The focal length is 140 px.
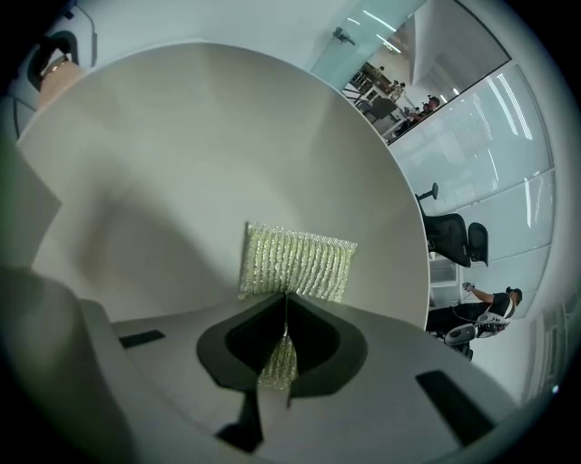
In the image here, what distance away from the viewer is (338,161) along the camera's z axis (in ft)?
0.421

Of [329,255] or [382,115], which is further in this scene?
[382,115]

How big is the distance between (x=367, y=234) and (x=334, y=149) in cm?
9.3

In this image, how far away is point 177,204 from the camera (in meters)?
0.114

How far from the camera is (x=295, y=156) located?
13.3cm

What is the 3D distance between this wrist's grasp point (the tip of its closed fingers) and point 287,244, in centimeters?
4.2

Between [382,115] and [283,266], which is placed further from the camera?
[382,115]

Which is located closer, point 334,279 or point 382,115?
point 334,279

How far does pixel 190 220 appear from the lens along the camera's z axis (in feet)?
0.386

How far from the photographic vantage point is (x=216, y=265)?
0.396ft

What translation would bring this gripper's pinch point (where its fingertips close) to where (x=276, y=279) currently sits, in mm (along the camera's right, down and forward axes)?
(-4, -6, 12)

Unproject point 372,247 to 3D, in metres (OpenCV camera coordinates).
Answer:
(0.082, 0.020, 0.121)

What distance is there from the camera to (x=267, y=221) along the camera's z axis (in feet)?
0.432

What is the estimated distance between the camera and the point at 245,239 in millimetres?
127

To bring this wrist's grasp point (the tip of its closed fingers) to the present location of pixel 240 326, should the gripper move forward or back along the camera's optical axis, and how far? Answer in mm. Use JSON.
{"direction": "back", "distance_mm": 48}

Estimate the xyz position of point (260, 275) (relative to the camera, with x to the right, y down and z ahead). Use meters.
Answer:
(-0.027, 0.044, 0.121)

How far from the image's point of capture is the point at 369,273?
117mm

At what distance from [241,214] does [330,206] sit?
0.089 metres

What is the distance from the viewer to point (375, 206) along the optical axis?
0.122 metres

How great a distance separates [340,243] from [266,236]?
0.069 meters

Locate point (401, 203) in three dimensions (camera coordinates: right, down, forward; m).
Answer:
(0.111, -0.024, 0.111)

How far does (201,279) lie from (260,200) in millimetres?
98

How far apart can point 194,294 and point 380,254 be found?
0.609 ft

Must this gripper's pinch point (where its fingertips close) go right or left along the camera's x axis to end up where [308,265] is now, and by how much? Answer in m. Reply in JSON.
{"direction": "right", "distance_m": 0.024}
